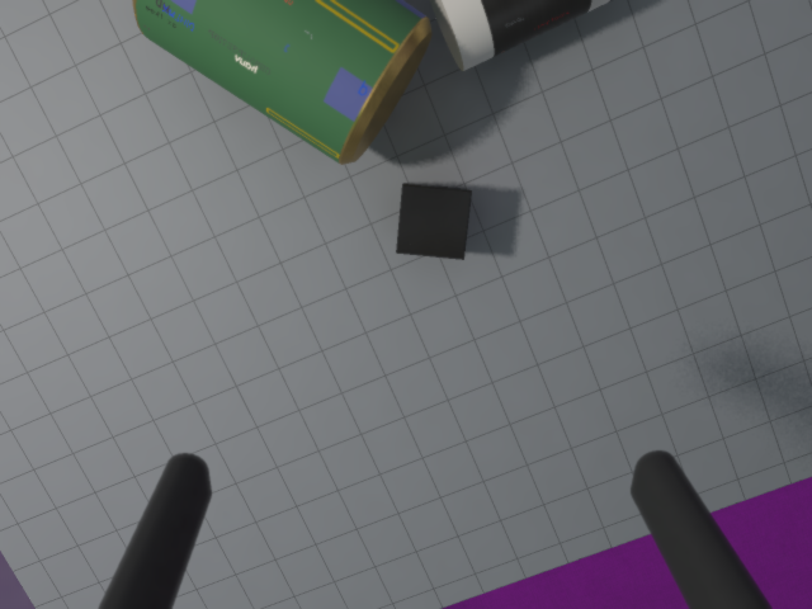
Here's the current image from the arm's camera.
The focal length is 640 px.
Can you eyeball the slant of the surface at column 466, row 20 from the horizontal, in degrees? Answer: 21 degrees
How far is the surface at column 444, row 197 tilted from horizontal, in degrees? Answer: 0 degrees
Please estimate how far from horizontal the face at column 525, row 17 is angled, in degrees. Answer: 45 degrees
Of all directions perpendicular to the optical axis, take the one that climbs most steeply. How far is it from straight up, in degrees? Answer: 78 degrees
